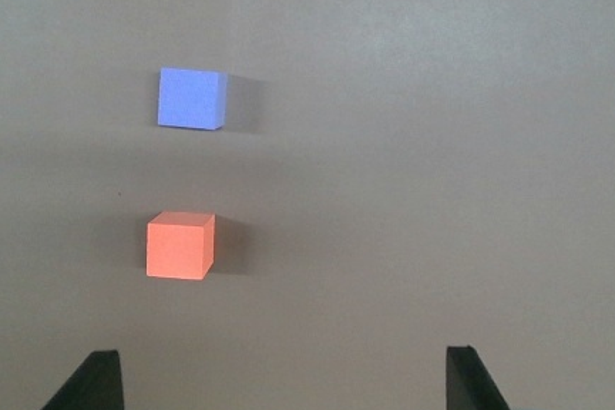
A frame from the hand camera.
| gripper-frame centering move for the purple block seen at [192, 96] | 11.8 cm to the left, 7.5 cm up |
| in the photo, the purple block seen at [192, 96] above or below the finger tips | above |
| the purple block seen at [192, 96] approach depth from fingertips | 41.9 cm |
